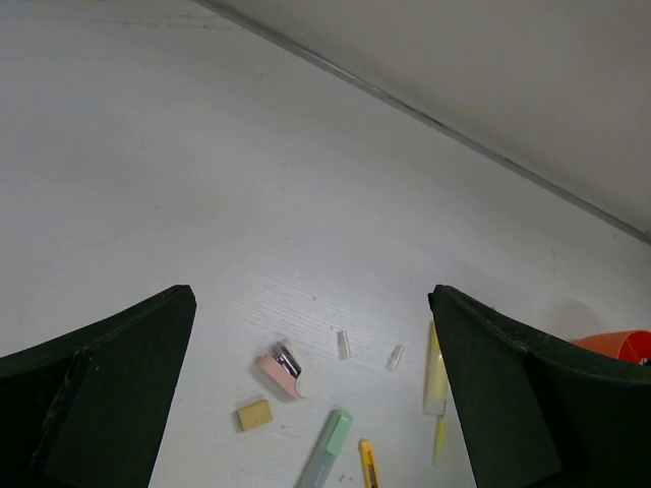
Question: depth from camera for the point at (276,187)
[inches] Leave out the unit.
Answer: 19.9

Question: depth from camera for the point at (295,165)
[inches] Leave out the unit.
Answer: 20.7

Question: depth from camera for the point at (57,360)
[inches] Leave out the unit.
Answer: 3.1

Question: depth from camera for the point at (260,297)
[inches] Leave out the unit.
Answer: 18.0

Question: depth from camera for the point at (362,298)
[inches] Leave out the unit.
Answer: 19.9

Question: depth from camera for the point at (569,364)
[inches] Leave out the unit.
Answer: 2.9

